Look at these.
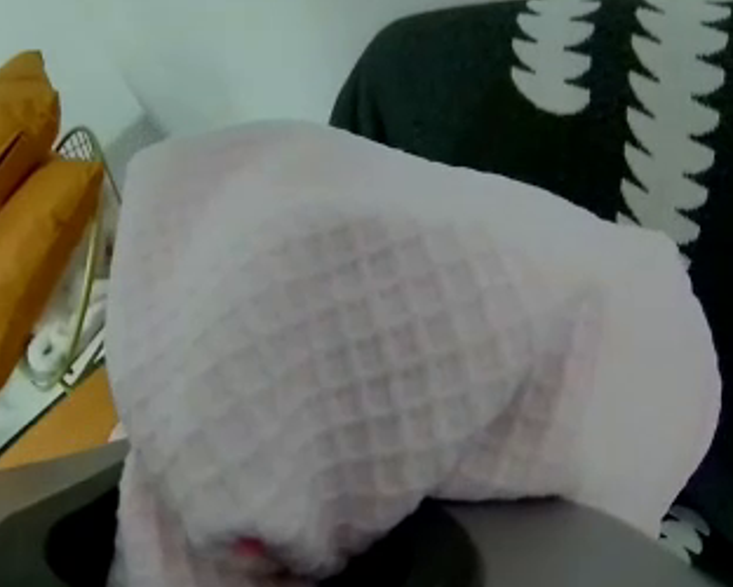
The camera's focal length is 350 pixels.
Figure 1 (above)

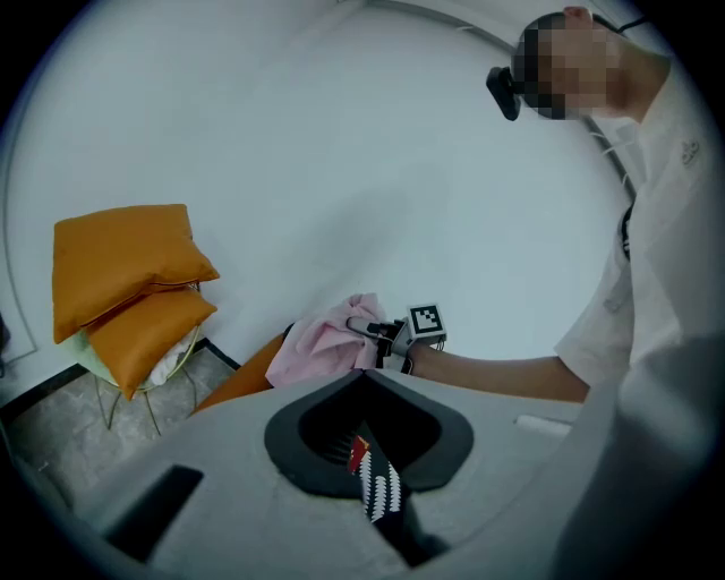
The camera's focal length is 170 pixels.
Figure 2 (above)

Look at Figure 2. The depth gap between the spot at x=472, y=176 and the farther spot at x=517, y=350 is twelve centimetres.
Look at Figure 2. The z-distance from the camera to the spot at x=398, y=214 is sixty-four centimetres.
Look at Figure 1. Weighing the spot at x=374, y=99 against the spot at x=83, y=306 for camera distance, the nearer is the spot at x=374, y=99.
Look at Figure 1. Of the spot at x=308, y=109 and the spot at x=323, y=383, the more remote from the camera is the spot at x=308, y=109.
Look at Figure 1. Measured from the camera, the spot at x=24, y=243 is thirty-one centimetres away.
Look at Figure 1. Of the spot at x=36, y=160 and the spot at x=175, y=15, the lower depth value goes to the spot at x=36, y=160.
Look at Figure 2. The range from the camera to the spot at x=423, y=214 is sixty-two centimetres.
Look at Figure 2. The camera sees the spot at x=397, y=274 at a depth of sixty-eight centimetres.
